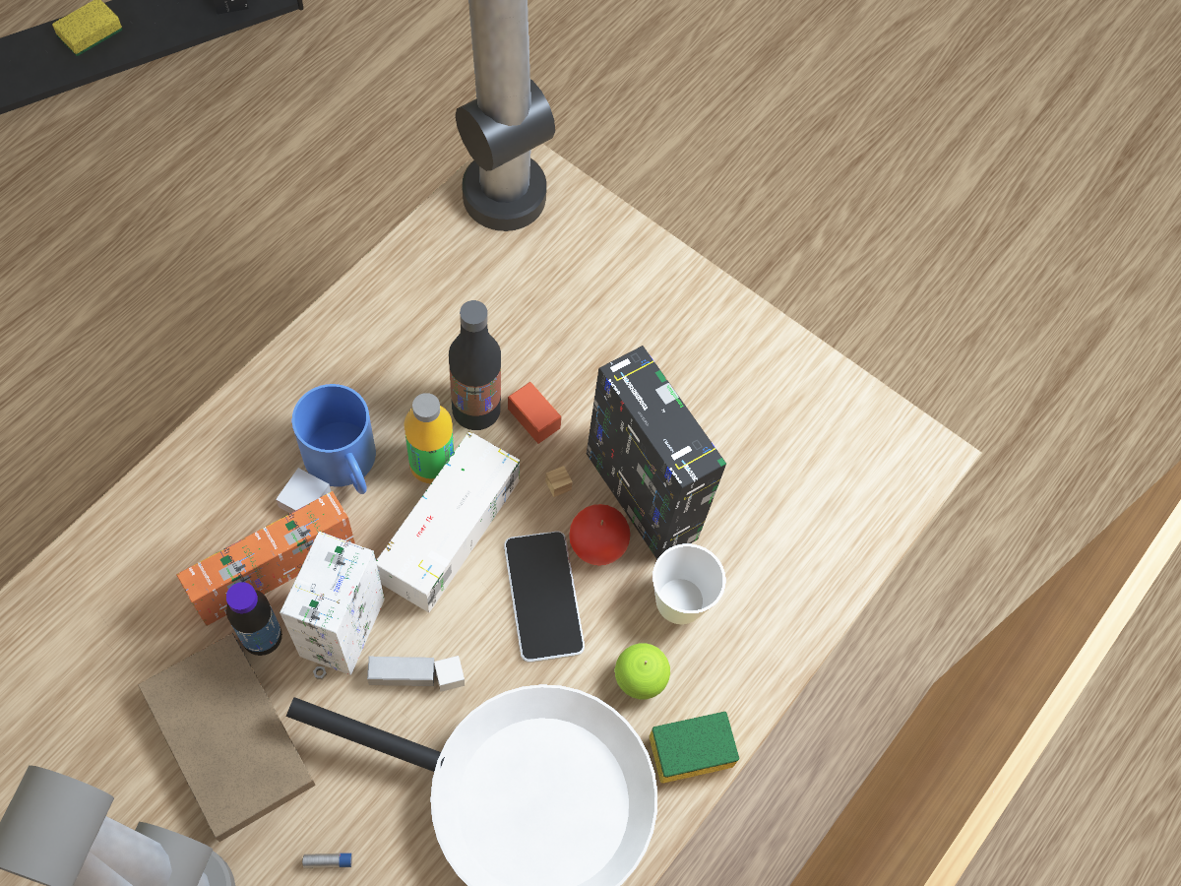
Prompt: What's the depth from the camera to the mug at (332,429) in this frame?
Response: 1.63 meters.

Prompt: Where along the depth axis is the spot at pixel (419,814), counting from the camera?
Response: 1.45 meters.

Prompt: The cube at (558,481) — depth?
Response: 1.60 meters.

